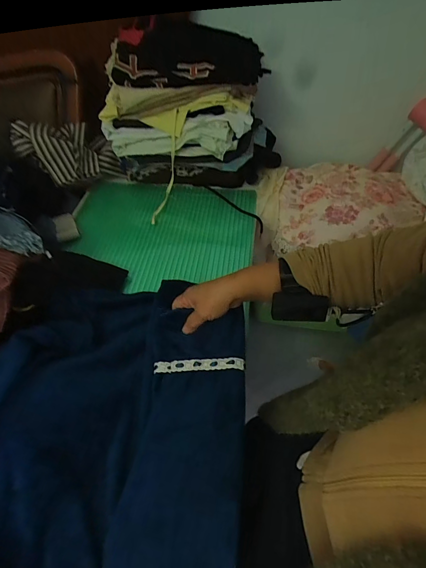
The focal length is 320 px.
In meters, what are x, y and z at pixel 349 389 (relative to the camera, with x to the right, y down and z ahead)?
(0.107, 0.083, 0.252)

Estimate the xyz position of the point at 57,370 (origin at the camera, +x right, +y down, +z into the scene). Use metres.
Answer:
(-0.220, 0.123, 0.454)

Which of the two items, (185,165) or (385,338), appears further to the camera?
(185,165)

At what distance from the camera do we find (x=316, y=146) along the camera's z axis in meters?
1.024

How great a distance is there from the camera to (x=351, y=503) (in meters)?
0.239

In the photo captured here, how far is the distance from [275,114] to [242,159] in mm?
202

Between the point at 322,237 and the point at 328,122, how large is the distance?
0.380 meters

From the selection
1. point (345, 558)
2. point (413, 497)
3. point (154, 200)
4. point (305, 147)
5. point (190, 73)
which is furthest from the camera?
point (305, 147)

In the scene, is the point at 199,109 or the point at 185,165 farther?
the point at 185,165

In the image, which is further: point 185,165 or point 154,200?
point 154,200

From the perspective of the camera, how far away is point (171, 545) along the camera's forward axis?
0.338 meters

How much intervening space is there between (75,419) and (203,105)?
0.594m

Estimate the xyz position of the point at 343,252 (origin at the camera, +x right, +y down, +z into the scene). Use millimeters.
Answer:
(166, -40, 407)

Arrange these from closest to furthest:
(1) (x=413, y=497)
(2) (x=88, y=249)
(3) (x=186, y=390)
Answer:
(1) (x=413, y=497)
(3) (x=186, y=390)
(2) (x=88, y=249)

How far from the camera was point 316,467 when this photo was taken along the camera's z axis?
37.5cm

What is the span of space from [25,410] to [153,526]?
0.213 meters

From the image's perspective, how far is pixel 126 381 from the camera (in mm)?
464

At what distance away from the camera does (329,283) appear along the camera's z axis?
0.411 m

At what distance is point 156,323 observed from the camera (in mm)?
510

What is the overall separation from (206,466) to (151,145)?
0.610 m

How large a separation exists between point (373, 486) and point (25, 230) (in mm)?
541

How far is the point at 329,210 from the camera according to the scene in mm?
731

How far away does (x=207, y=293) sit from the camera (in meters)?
0.462
